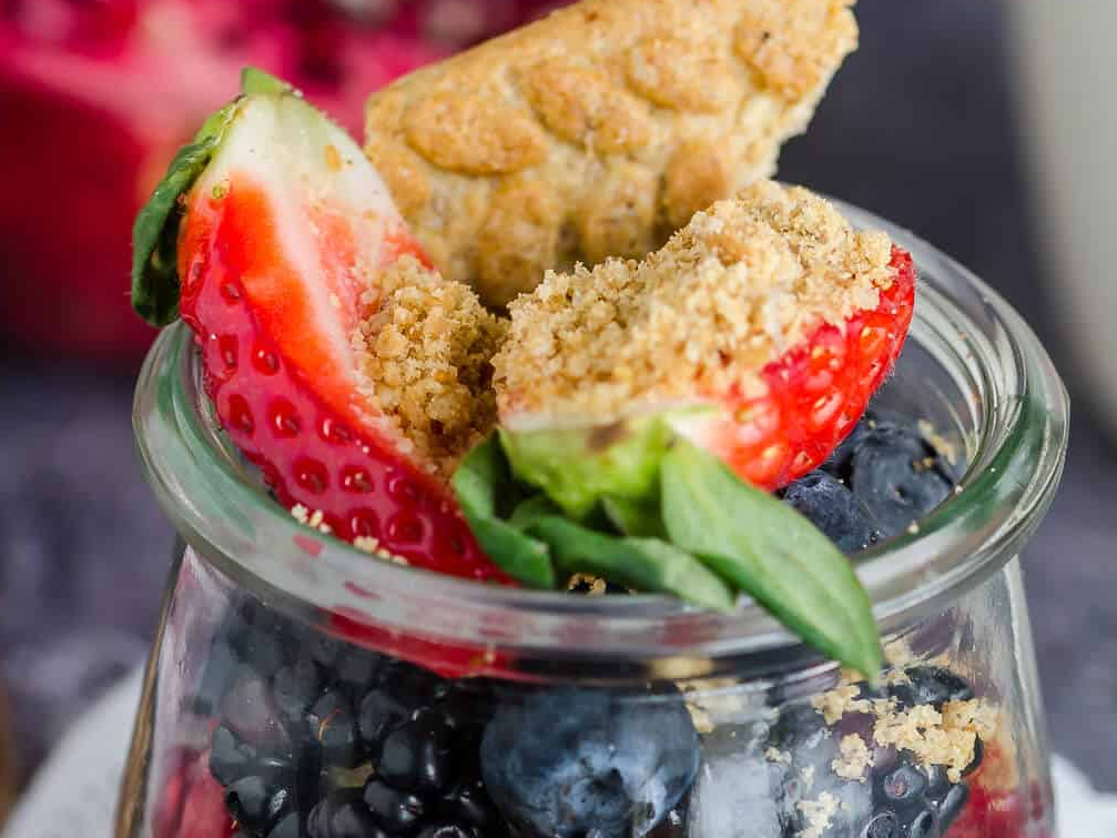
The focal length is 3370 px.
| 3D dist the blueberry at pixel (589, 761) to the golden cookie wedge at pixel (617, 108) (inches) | 2 |
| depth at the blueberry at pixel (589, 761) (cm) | 23 |
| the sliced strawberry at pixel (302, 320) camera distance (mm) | 243 |
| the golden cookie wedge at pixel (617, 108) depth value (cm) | 26 |
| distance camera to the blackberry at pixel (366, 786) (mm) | 239 |
